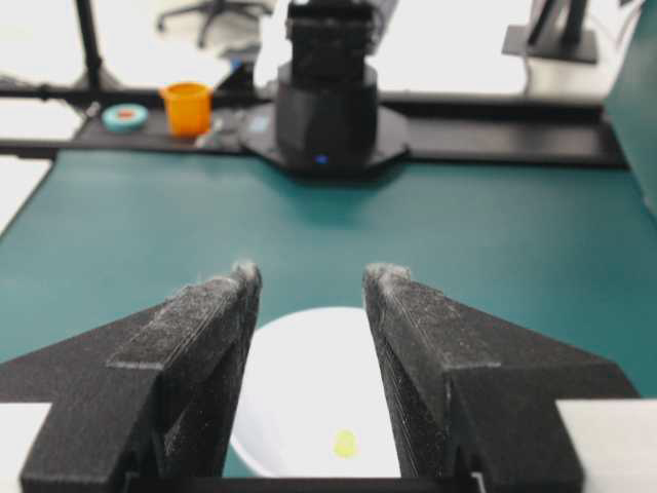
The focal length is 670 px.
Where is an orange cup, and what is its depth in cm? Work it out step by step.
Location: (186, 98)
Edge pixels: (166, 111), (209, 107)
Size in the image = sqrt((209 - 166)**2 + (111 - 107)**2) = 43 px
Actual size ~ 5.1 cm
Distance from the camera = focal length * actual size / size in the image = 670 * 5.1 / 43 = 79.5 cm
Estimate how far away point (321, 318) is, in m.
0.47
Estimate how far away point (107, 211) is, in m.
0.68
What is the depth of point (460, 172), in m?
0.78
